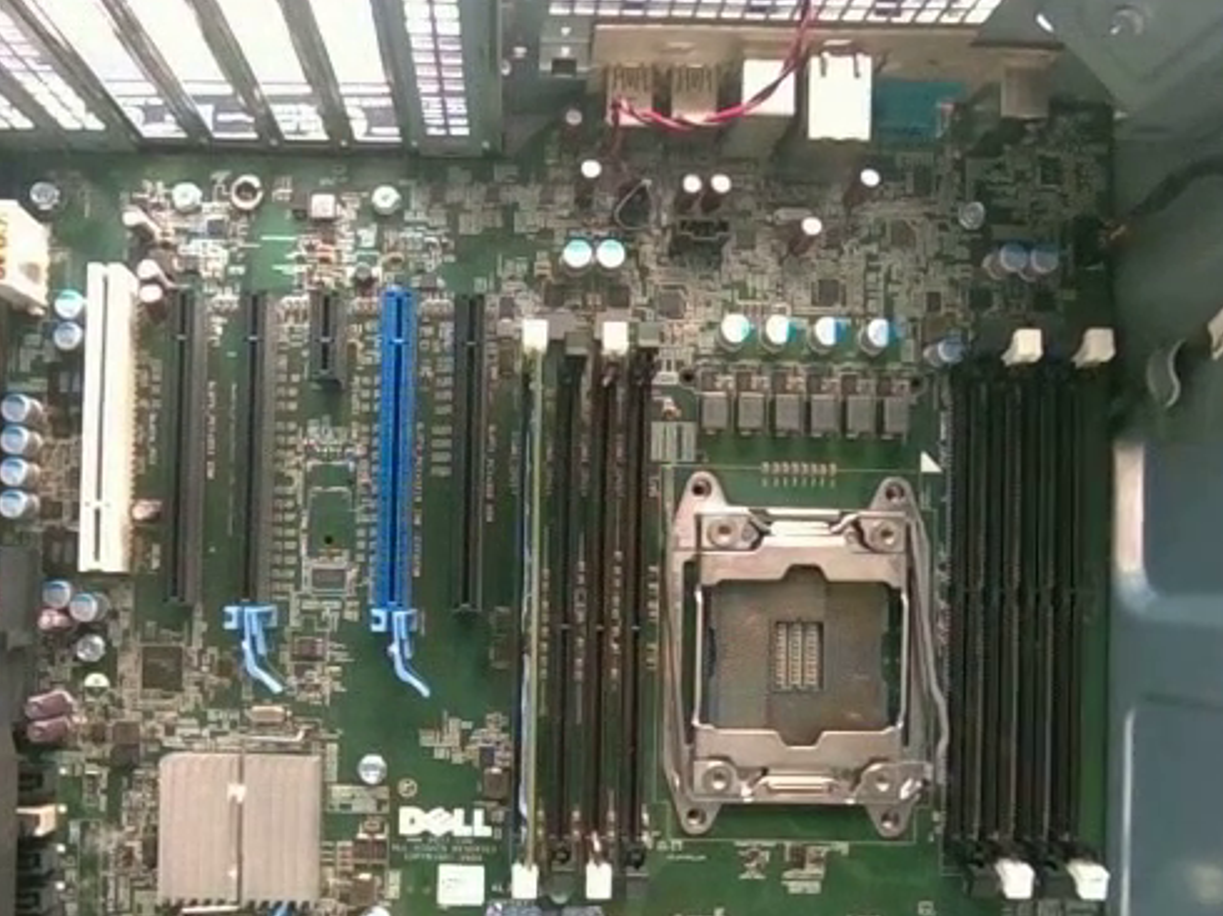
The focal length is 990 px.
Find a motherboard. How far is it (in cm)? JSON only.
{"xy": [527, 530], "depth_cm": 28.2}
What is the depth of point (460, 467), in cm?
28.3
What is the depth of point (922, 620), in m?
0.28
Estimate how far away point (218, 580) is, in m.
0.28
